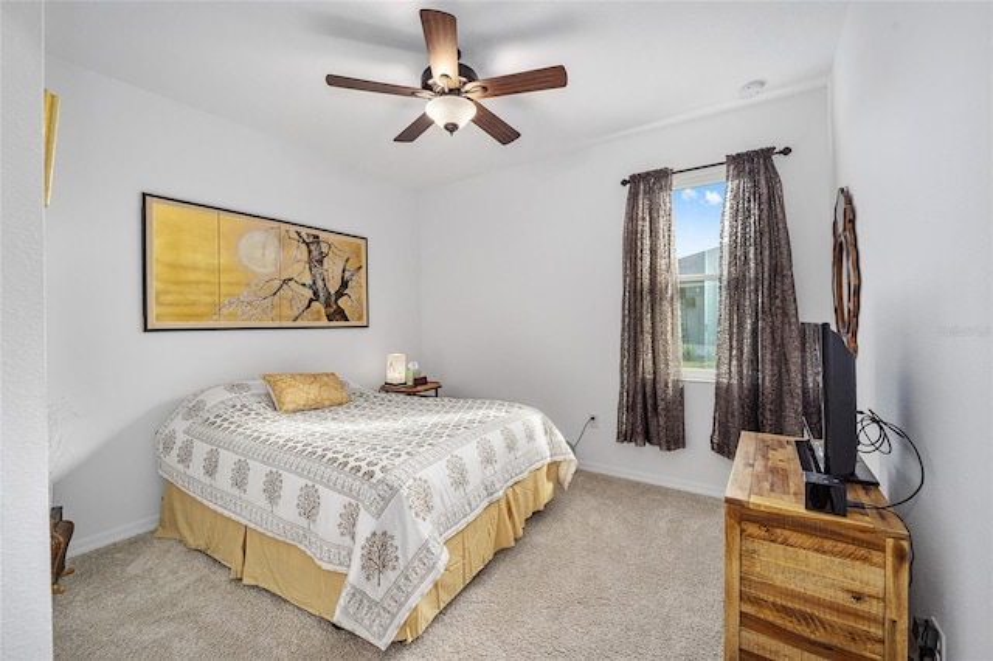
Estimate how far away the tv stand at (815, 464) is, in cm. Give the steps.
Opposite edges: (796, 441), (878, 485)
Real size ≈ 32.8 cm
Size in pixels = √((878 - 796)² + (485 - 441)²) = 93 px
Focal length ≈ 420 px
Depth = focal length × real size / size in pixels = 420 × 32.8 / 93 = 148.1 cm
